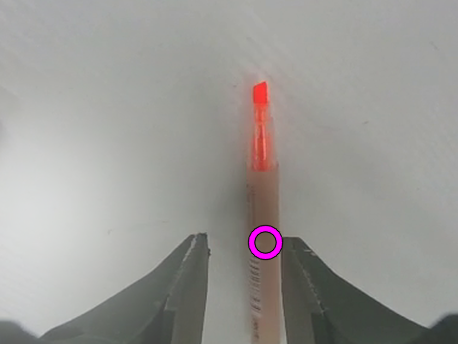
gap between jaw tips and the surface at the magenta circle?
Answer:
0.014 m
